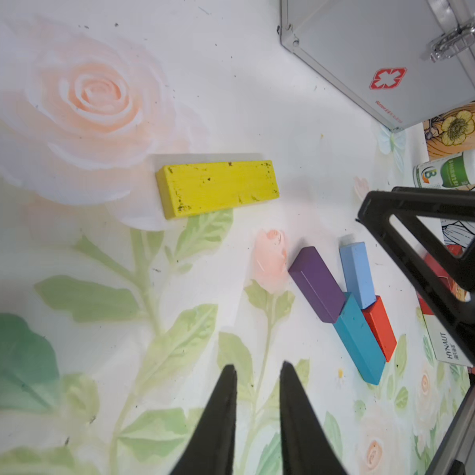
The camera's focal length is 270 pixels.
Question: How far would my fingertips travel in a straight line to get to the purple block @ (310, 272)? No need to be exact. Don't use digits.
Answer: five inches

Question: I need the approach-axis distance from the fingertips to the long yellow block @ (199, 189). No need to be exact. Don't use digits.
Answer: four inches

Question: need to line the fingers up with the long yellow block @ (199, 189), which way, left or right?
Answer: left

